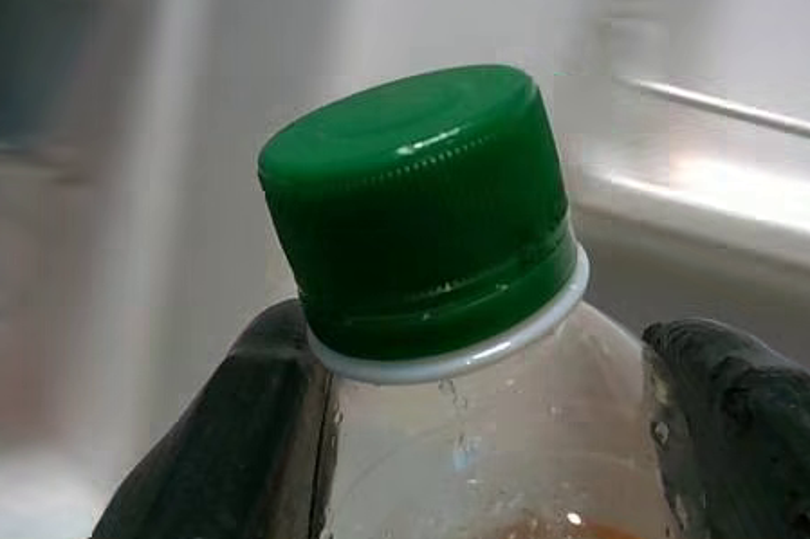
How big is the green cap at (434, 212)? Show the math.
Real size ≈ 2.9 cm
Edges: (287, 257), (560, 175)
Apparent size = √((560 − 287)² + (257 − 175)²) = 285 px
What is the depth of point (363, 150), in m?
0.065
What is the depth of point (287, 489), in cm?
6.6
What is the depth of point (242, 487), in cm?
6.1
